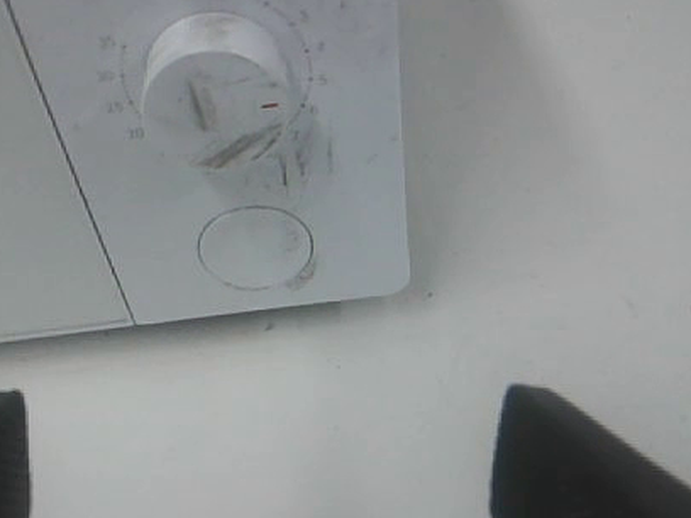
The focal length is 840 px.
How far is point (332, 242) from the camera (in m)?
0.260
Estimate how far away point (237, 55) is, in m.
0.196
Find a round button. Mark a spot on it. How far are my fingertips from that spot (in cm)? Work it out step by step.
Where the fingertips would meet: pixel (259, 449), depth: about 12.0 cm
Round button: pixel (256, 249), depth: about 26.1 cm
Forward = object depth - fingertip depth = 26.1 - 12.0 = 14.1 cm
Right of the fingertips: about -0.1 cm
Down from the fingertips: about -2.5 cm
Total distance = sqrt(forward^2 + right^2 + down^2) = sqrt(14.1^2 + (-0.1)^2 + (-2.5)^2) = 14.3 cm
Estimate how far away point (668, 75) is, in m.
0.372
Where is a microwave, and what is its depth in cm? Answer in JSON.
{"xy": [39, 93], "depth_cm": 22.3}
